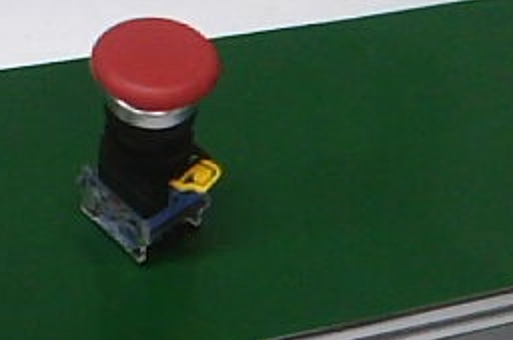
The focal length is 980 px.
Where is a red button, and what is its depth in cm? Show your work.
Location: (155, 65)
Edge pixels: (91, 65), (219, 65)
Size in pixels = 219 − 91 = 128 px
Physical size ≈ 3.6 cm
Distance = focal length × physical size ÷ size in pixels = 980 × 3.6 ÷ 128 = 27.6 cm
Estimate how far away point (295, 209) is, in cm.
35.6
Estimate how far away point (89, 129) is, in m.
0.37
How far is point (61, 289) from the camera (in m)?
0.33
